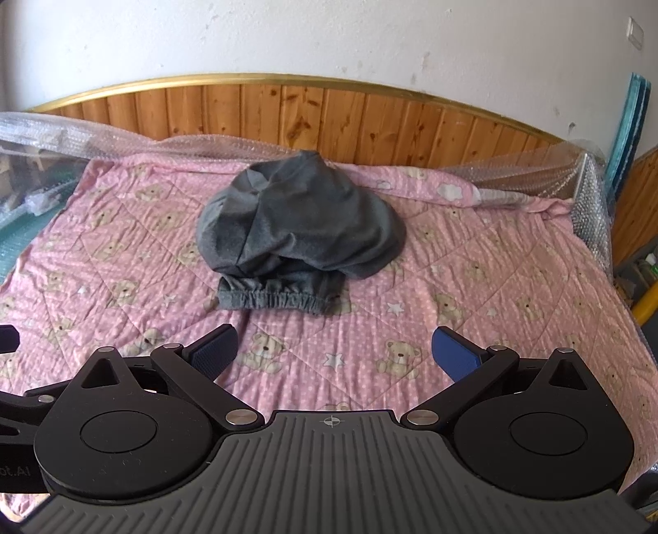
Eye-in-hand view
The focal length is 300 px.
Input: Looking at this photo, what's the depth of the scuffed white wall at (287, 37), in centimetres?
Output: 52.7
Input: Is it more than 40 cm from the camera to the wooden headboard at (370, 119)? Write 1 for yes and 0 for no.
Output: 1
Input: Compute the depth of the surface at (356, 226) in camera coordinates. (Unit: centimetres)
Output: 51.6
Input: Any idea how far the scuffed white wall at (287, 37) is from the wooden headboard at (370, 119), in centimetres?
Output: 27.3
Input: Between the surface at (356, 226) and the surface at (157, 34), how far is it, in centimetres?
Output: 63.2
Input: How far does the surface at (194, 241) lie from the point of view of this shot, in centimetres?
Output: 51.0
Input: What's the spatial distance between the surface at (289, 202) and the surface at (142, 89), in centimetres?
Output: 50.3
